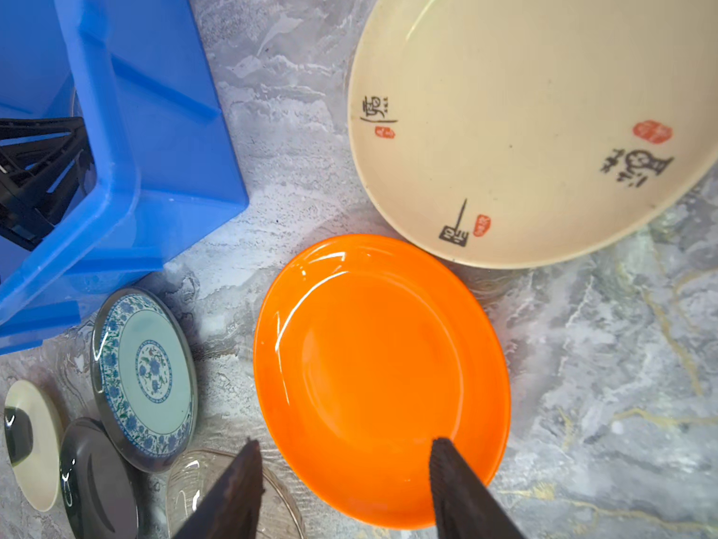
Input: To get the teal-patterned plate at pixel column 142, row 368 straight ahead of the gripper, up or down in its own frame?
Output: Down
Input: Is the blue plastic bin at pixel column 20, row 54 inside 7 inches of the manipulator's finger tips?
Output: No
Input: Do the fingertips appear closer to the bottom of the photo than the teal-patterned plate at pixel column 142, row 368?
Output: Yes
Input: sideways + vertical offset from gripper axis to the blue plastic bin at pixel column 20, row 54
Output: 11.7 inches left; 5.1 inches up
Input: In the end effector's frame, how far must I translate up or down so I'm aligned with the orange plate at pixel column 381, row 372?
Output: 1.6 inches down
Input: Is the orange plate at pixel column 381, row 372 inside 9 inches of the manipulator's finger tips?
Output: Yes
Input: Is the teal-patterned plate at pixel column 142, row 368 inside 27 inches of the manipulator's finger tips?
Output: Yes
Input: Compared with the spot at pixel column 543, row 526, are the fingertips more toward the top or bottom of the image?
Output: Top
